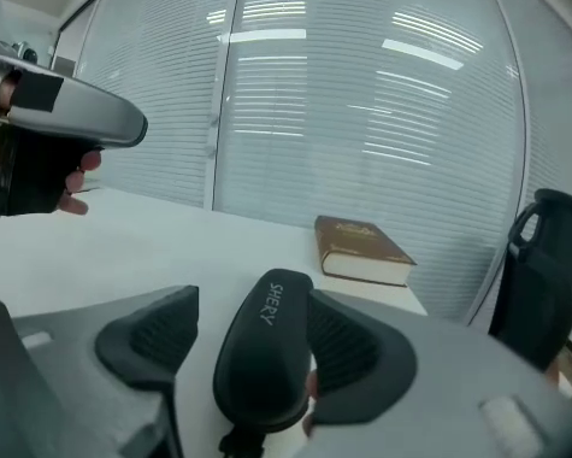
The actual distance between the spot at (245,199) and the spot at (105,239) is close to 391 mm.
The actual distance between the spot at (241,205) and the spot at (278,93) is close to 360 mm.
The actual distance between the spot at (411,221) and the spot at (357,45) is close to 540 mm.
The distance from the camera to the spot at (278,93) is 437 mm.
Looking through the camera, the spot at (245,199) is about 548 mm away.
Between the spot at (100,106) and the spot at (357,45), the lens is nearest to the spot at (100,106).
